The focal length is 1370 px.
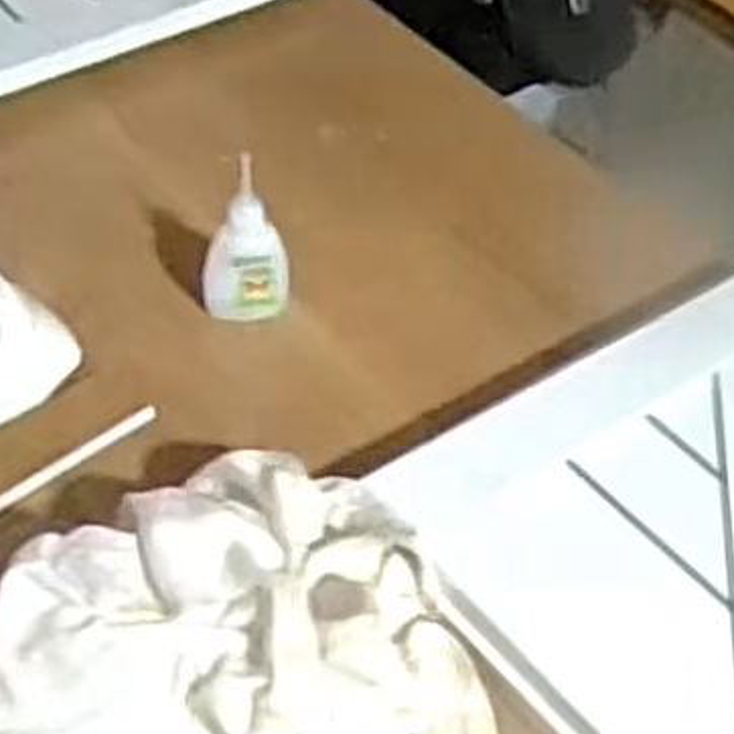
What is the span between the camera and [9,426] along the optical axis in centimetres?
63.4

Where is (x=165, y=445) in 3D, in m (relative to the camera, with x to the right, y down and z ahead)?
(-0.095, 0.037, 0.637)

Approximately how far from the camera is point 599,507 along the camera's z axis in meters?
0.593

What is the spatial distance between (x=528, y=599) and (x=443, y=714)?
0.201 feet

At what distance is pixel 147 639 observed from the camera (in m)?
0.484

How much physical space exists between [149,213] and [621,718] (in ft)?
1.254

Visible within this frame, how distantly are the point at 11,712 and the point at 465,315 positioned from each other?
33.7 centimetres

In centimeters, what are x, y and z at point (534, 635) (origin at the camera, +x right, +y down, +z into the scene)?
(6.7, 10.8, 54.4)

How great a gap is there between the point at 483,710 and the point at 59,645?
0.171 meters

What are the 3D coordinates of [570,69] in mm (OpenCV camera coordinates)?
(137, -199, 952)

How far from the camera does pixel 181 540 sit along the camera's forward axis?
51.4 cm

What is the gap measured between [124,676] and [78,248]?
30.7cm

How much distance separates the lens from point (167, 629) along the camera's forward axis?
0.487 metres

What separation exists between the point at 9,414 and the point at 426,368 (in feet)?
0.676

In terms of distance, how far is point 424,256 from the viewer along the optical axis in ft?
2.451

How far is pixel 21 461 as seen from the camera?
24.44 inches

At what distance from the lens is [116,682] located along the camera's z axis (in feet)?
1.570

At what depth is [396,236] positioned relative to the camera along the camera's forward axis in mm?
753
